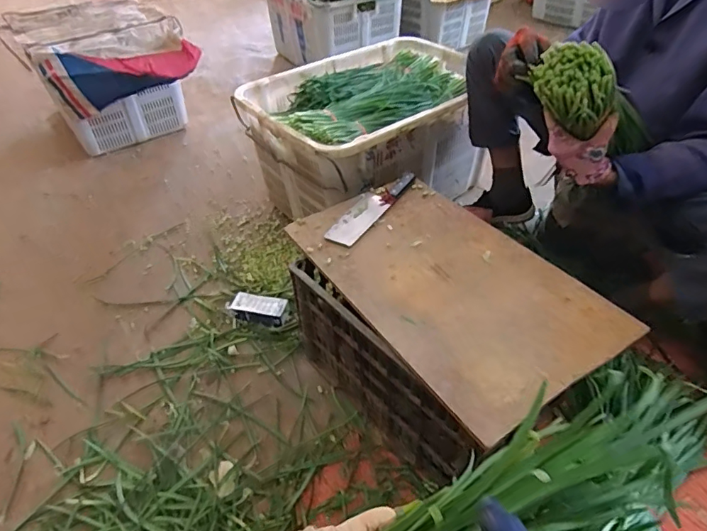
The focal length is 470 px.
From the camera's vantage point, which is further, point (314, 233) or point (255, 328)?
point (255, 328)

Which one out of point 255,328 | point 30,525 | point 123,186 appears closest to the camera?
point 30,525

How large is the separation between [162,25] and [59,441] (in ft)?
4.56

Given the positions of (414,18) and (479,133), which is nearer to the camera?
(479,133)

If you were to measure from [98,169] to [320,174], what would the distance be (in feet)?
3.67

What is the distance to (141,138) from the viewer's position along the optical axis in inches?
72.95

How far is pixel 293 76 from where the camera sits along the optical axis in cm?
139.1

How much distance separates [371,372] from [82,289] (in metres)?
0.87

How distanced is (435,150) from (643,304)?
0.62 m

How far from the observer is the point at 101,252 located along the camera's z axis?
1.45 m

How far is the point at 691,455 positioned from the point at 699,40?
0.73m

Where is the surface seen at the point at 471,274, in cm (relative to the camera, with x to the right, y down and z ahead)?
(20.8, 1.6, 83.1)

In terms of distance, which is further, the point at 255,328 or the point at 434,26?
the point at 434,26

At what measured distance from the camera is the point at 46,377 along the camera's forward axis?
105.6 centimetres

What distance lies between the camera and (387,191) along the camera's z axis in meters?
1.02

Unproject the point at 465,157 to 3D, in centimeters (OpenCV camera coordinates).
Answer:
(32.9, -31.5, 138.5)

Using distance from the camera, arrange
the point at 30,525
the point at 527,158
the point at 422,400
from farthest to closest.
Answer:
the point at 527,158 > the point at 30,525 > the point at 422,400

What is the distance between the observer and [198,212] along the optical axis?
1475 mm

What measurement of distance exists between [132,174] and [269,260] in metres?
0.76

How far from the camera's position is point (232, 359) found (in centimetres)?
107.7

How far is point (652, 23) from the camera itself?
0.89 meters

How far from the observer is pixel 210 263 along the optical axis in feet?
4.33

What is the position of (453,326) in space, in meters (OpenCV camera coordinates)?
(0.159, 0.096, 0.749)
